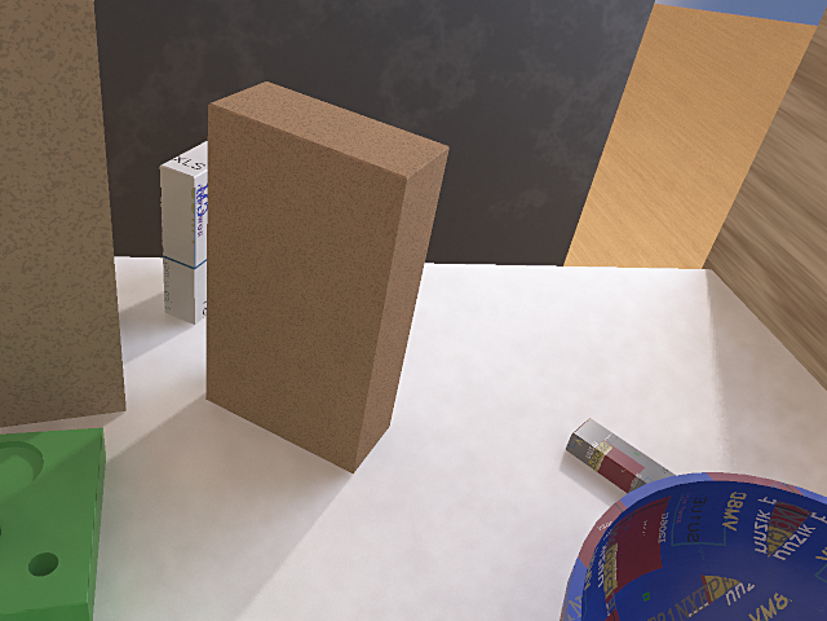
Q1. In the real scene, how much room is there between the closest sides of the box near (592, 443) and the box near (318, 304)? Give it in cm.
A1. 10.8

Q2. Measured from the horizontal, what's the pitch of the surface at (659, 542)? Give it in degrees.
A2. 63

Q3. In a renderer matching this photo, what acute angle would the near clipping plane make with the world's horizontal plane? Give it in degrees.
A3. 55

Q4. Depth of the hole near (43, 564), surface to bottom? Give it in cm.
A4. 1.2

